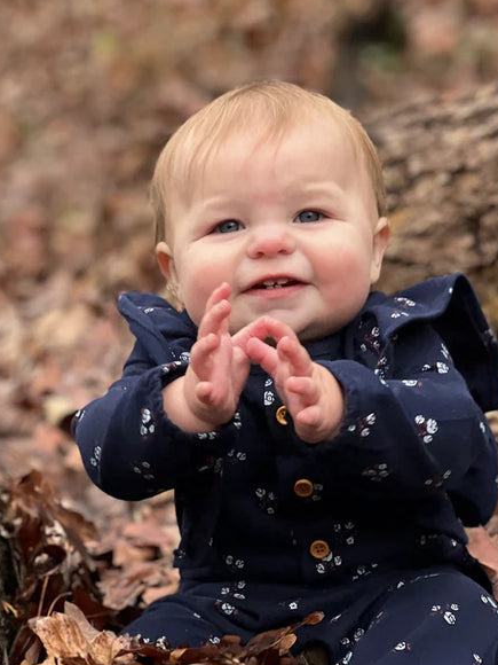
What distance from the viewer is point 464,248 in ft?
14.8

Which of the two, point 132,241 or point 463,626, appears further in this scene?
point 132,241

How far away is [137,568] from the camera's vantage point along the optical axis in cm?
363

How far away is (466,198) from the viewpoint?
4.54 m

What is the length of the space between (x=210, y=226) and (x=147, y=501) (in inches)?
76.5

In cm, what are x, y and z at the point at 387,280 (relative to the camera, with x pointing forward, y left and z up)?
(465, -57, 21)

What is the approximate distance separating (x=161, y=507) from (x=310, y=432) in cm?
212

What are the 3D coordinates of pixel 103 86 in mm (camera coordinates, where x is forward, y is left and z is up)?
(8007, 1024, 1729)

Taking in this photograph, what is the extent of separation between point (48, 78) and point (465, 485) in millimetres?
5885

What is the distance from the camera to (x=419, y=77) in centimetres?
893

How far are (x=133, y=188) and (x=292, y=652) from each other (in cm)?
520

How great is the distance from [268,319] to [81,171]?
576 centimetres

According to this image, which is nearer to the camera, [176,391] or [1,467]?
[176,391]

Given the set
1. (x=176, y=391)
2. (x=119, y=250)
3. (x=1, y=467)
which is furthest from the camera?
(x=119, y=250)

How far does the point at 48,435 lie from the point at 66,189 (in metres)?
3.35

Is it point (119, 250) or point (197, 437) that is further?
point (119, 250)

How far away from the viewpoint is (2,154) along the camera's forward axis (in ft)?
27.8

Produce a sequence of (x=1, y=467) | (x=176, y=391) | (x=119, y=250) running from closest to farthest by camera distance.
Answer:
(x=176, y=391), (x=1, y=467), (x=119, y=250)

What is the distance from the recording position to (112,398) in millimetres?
2535

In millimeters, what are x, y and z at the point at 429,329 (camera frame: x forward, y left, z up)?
(2670, -425, 7)

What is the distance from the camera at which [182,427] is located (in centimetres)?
241

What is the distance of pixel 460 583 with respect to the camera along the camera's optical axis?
102 inches

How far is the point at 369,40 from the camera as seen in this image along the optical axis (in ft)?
28.8
